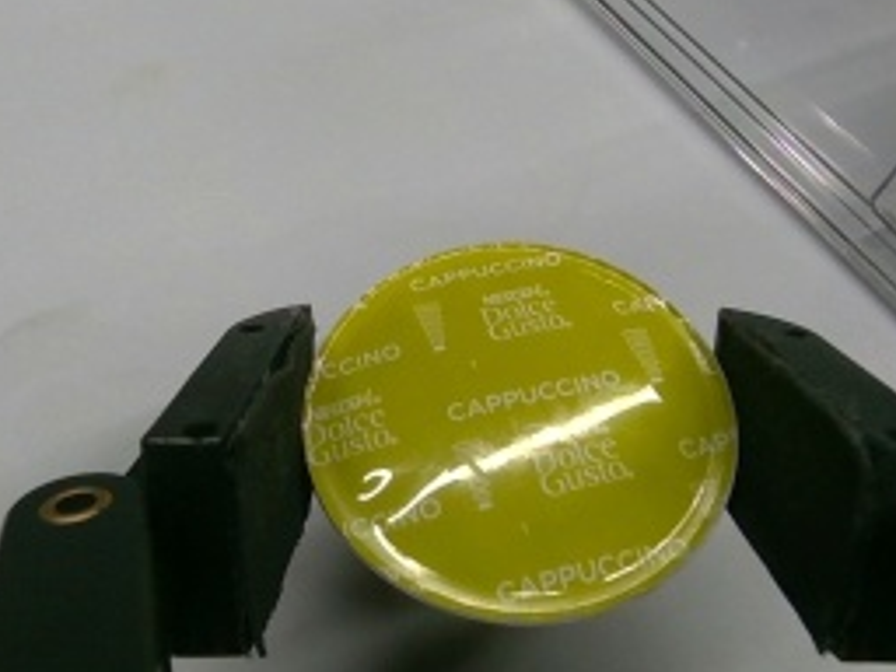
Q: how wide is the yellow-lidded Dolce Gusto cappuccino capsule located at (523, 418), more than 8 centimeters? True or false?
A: false
